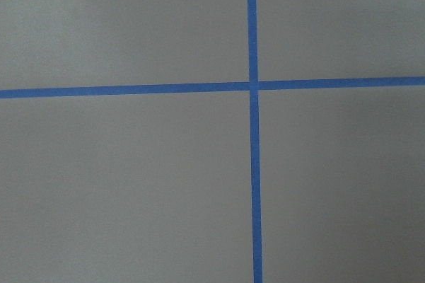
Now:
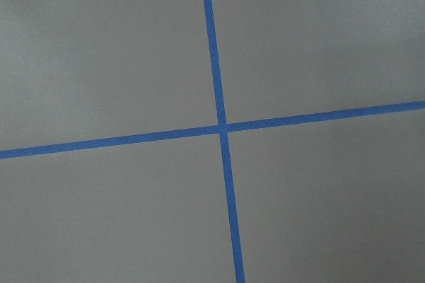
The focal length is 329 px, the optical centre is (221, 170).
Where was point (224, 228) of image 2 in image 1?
[245, 190]
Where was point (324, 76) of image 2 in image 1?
[367, 39]
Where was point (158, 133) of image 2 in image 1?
[184, 84]
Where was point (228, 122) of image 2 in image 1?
[259, 79]
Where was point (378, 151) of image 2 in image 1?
[415, 125]
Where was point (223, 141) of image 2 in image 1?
[252, 99]
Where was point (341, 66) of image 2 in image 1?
[388, 29]
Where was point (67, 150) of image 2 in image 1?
[88, 94]
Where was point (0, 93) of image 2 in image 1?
[21, 28]
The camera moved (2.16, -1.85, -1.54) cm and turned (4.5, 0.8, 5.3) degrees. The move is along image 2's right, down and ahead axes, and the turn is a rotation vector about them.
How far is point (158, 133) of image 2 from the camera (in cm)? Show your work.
Match in image 1: (184, 84)
Lens distortion: small
Without the rotation = (184, 84) rotated by (-4.5, -0.8, -5.3) degrees = (174, 115)
Parallax in y = 115 - 133 = -18 px
Pixels from centre = 115 - 170 = -55 px
Depth = (focal length * move down - pixels from centre * move ahead) / parallax = (329 * (-1.85) - (-55) * (-1.54)) / (-18) = (-608.65 - 84.7) / (-18) = -693.35 / (-18) = 38.5 cm
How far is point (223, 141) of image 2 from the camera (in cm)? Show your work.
Match in image 1: (252, 99)
Lens distortion: small
Without the rotation = (252, 99) rotated by (-4.5, -0.8, -5.3) degrees = (242, 123)
Parallax in x = 242 - 223 = 19 px
Pixels from centre = 242 - 221 = 21 px
Depth = (focal length * move right - pixels from centre * move ahead) / parallax = (329 * 2.16 - 21 * (-1.54)) / 19 = (710.64 - (-32.34)) / 19 = 742.98 / 19 = 39.1 cm
